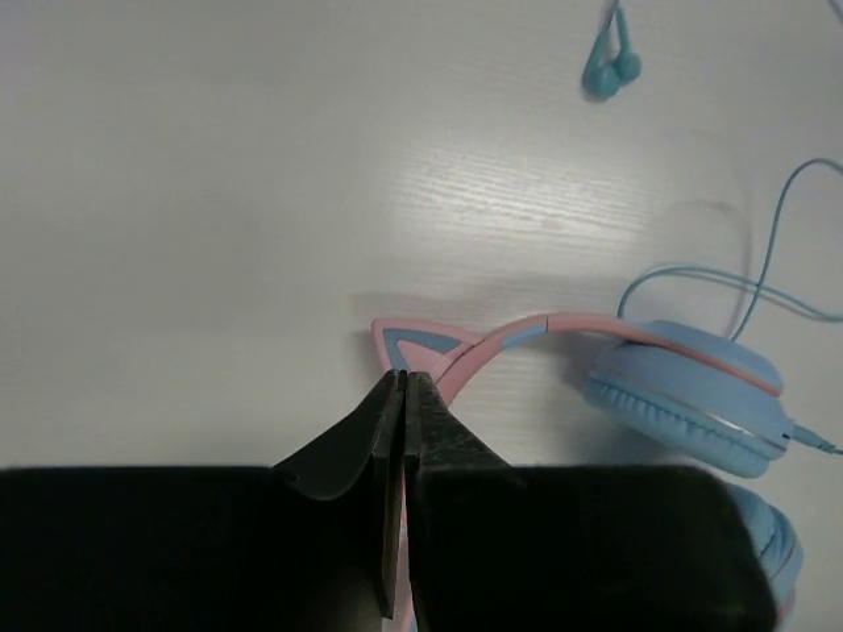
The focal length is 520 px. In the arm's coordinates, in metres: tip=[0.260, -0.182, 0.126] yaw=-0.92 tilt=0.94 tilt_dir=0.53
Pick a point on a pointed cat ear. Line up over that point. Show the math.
Pointed cat ear: at (411, 345)
Spot straight below the gripper: (377, 364)
Gap right in the image ≈ 0.014 m
Gap up in the image ≈ 0.010 m
Image right, in the arm's axes = (cos(yaw), sin(yaw)) = (cos(-0.92), sin(-0.92)) = (0.606, -0.796)
Image up, in the arm's axes = (-sin(yaw), cos(yaw)) = (0.796, 0.606)
Move = gap right · image right + gap up · image up = 0.014 · (0.606, -0.796) + 0.010 · (0.796, 0.606) = (0.016, -0.005) m
Goal = tip + move = (0.260, -0.182) + (0.016, -0.005) = (0.276, -0.187) m
Distance to move = √(0.016² + (-0.005)²) = 0.017 m
Lined up to begin with (within 0.02 m)? 0.017 < 0.02, so yes
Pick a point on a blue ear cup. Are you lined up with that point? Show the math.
Blue ear cup: at (698, 408)
Spot straight below the gripper: (377, 364)
Gap right in the image ≈ 0.126 m
Gap up in the image ≈ -0.017 m
Image right, in the arm's axes = (cos(yaw), sin(yaw)) = (cos(-0.92), sin(-0.92)) = (0.606, -0.796)
Image up, in the arm's axes = (-sin(yaw), cos(yaw)) = (0.796, 0.606)
Move = gap right · image right + gap up · image up = 0.126 · (0.606, -0.796) + (-0.017) · (0.796, 0.606) = (0.063, -0.111) m
Goal = tip + move = (0.260, -0.182) + (0.063, -0.111) = (0.323, -0.293) m
Distance to move = √(0.063² + (-0.111)²) = 0.128 m
Lined up (within 0.02 m)? 0.128 ≥ 0.02, so no
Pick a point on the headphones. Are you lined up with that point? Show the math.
Headphones: at (603, 78)
Spot straight below the gripper: (377, 364)
Gap right in the image ≈ 0.121 m
Gap up in the image ≈ 0.152 m
Image right, in the arm's axes = (cos(yaw), sin(yaw)) = (cos(-0.92), sin(-0.92)) = (0.606, -0.796)
Image up, in the arm's axes = (-sin(yaw), cos(yaw)) = (0.796, 0.606)
Move = gap right · image right + gap up · image up = 0.121 · (0.606, -0.796) + 0.152 · (0.796, 0.606) = (0.194, -0.004) m
Goal = tip + move = (0.260, -0.182) + (0.194, -0.004) = (0.454, -0.186) m
Distance to move = √(0.194² + (-0.004)²) = 0.194 m
Lined up (within 0.02 m)? 0.194 ≥ 0.02, so no
